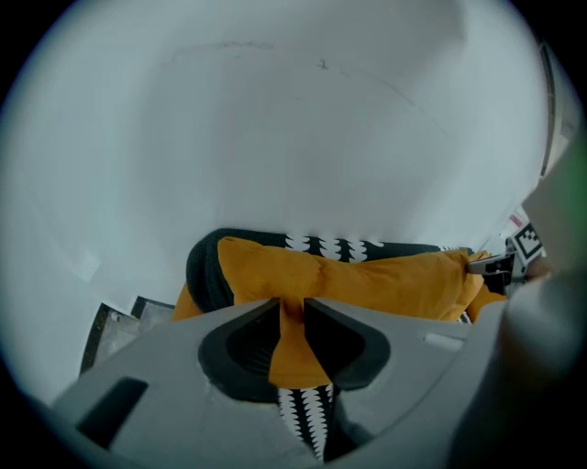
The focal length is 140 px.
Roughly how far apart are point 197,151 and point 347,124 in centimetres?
21.3

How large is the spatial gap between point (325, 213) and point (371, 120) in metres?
0.17

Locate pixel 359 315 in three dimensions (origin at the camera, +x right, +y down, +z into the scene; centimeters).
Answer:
(3.9, 4.9, 6.9)

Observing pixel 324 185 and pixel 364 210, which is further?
pixel 364 210

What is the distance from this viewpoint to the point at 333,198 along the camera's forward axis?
0.23 meters

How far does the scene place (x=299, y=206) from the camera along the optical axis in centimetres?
23.9

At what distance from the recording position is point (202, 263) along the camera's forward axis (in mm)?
234

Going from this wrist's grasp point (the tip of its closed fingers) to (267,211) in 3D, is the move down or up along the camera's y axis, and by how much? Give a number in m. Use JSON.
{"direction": "up", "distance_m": 0.091}

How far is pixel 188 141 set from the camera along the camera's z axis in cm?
14.4

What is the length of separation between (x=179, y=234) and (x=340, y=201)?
326 millimetres

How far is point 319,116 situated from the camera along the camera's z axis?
0.15 meters

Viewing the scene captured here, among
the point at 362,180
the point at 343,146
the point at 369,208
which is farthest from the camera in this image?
the point at 369,208

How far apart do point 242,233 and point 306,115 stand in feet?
0.71

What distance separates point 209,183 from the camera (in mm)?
190

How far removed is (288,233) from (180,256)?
27.3cm

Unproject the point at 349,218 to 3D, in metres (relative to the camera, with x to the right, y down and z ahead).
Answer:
(0.116, -0.028, 0.270)

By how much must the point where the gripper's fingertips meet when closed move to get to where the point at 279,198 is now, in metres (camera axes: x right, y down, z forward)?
(-0.030, -0.110, 0.114)

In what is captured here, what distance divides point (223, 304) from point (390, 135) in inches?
16.82

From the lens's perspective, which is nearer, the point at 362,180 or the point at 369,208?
the point at 362,180

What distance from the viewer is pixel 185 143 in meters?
0.14

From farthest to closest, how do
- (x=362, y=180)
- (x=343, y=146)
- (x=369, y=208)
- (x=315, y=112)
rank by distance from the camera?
(x=369, y=208) → (x=362, y=180) → (x=343, y=146) → (x=315, y=112)

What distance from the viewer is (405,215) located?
0.28 meters

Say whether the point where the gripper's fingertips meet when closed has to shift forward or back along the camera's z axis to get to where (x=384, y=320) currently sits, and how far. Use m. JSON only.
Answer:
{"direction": "back", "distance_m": 0.050}

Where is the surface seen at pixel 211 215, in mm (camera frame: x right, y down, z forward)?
(-146, -30, 226)

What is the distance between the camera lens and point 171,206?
0.655ft

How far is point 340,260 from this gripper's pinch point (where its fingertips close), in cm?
18.3

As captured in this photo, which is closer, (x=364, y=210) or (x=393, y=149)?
(x=393, y=149)
